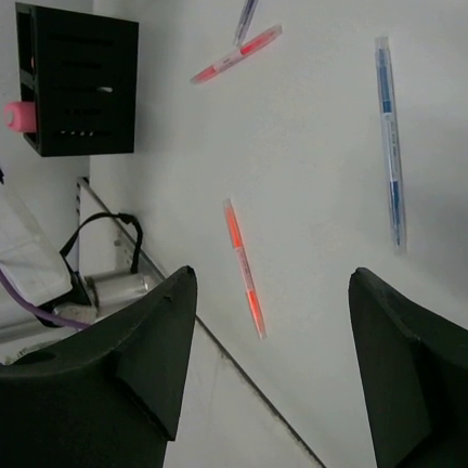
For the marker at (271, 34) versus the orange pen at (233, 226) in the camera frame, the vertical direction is up.
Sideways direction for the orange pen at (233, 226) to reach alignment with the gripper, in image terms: right.
